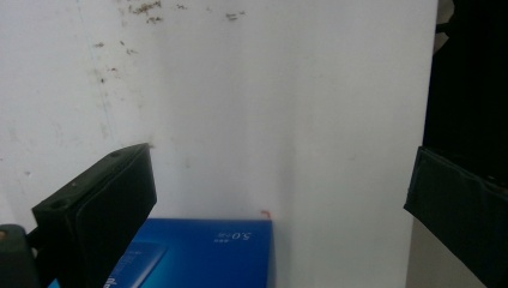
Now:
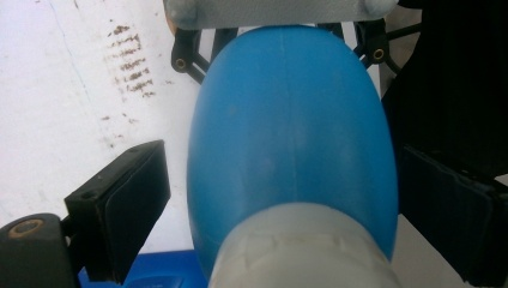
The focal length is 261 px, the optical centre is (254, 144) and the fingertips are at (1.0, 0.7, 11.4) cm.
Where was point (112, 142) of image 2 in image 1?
[103, 76]
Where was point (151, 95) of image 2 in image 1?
[157, 21]
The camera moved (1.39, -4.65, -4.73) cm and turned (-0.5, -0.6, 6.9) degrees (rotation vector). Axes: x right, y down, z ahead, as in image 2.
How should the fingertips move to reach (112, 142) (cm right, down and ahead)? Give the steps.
Same point in image 1: (103, 76)
Lens distortion: small
Without the rotation = (103, 76) rotated by (0.5, 0.6, -6.9) degrees = (99, 92)
Disparity in y = 92 - 142 = -50 px
Pixels from centre = 92 - 144 = -52 px
Depth = (focal length × move down - pixels from centre × move ahead) / disparity = (261 × (-4.65) - (-52) × (-4.73)) / (-50) = (-1213.65 - 245.96) / (-50) = -1459.61 / (-50) = 29.2 cm
Right of the camera = (x - centre x) × depth / focal length = (112 - 254) × 29.2 / 261 = -15.9 cm
Down from the camera = (y - centre y) × depth / focal length = (142 - 144) × 29.2 / 261 = -0.2 cm
Offset = (right, down, depth) - fingertips = (-15.9, -0.2, 29.2) - (1.0, 0.7, 11.4) = (-16.9, -0.9, 17.8) cm
Between the fingers? no
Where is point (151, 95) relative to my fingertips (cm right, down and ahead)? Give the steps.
Same point in image 1: (157, 21)
Lens distortion: small
Without the rotation = (157, 21) rotated by (0.5, 0.6, -6.9) degrees = (146, 31)
Disparity in y = 31 - 95 = -64 px
Pixels from centre = 31 - 144 = -113 px
Depth = (focal length × move down - pixels from centre × move ahead) / disparity = (261 × (-4.65) - (-113) × (-4.73)) / (-64) = (-1213.65 - 534.49) / (-64) = -1748.14 / (-64) = 27.3 cm
Right of the camera = (x - centre x) × depth / focal length = (151 - 254) × 27.3 / 261 = -10.8 cm
Down from the camera = (y - centre y) × depth / focal length = (95 - 144) × 27.3 / 261 = -5.1 cm
Offset = (right, down, depth) - fingertips = (-10.8, -5.1, 27.3) - (1.0, 0.7, 11.4) = (-11.8, -5.8, 15.9) cm
Between the fingers? no
